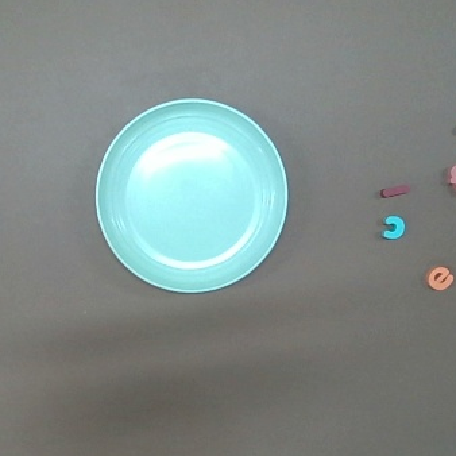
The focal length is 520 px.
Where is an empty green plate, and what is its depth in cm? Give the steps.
Position in the image: (192, 194)
Edges: (191, 99), (191, 293)
Apparent size = 293 - 99 = 194 px
Real size ≈ 20.0 cm
Depth = focal length × real size / apparent size = 520 × 20.0 / 194 = 53.6 cm
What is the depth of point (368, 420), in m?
0.599
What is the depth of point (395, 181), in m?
0.557
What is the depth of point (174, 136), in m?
0.546
